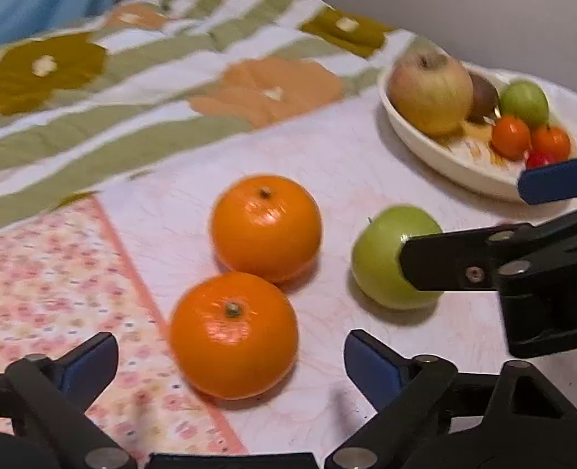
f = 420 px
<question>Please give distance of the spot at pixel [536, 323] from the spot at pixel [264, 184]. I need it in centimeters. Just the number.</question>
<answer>15.5</answer>
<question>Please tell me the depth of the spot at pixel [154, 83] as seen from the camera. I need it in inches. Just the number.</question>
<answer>27.3</answer>
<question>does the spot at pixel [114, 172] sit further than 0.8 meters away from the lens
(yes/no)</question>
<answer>no</answer>
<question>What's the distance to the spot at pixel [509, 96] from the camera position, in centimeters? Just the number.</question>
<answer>33.5</answer>
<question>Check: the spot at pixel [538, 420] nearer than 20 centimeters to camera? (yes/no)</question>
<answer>yes</answer>
